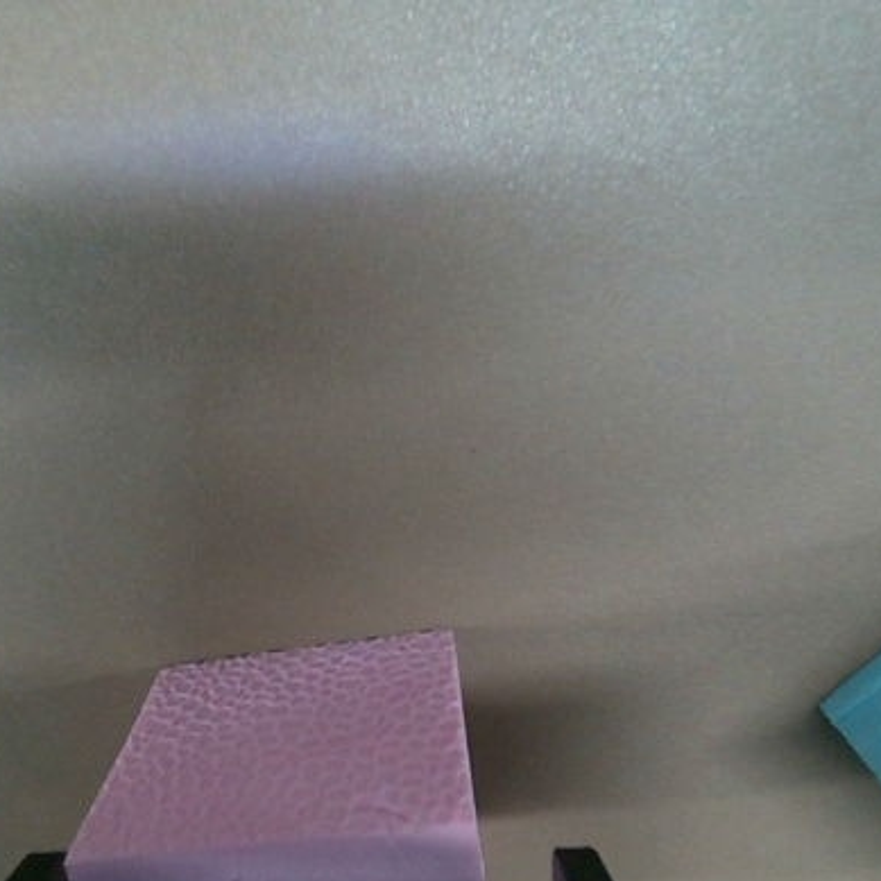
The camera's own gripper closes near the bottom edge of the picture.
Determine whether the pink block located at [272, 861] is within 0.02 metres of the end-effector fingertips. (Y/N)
N
